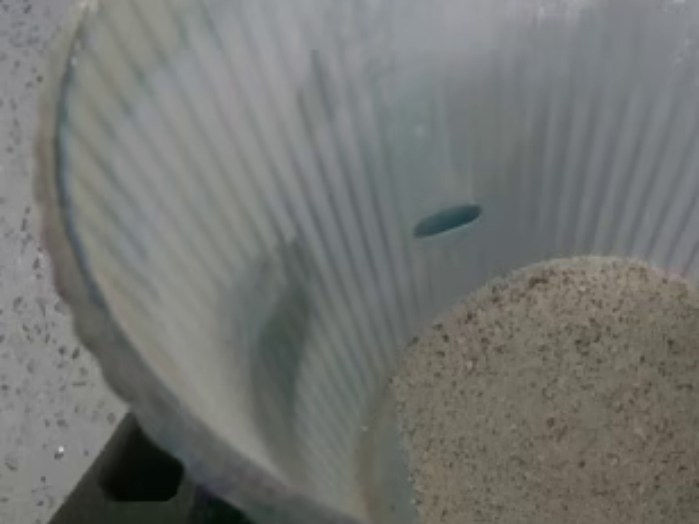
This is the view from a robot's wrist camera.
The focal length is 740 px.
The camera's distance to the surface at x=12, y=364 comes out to 22.1 cm.
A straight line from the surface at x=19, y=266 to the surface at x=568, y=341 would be 16.5 cm long.
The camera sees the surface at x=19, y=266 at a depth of 23.7 cm.
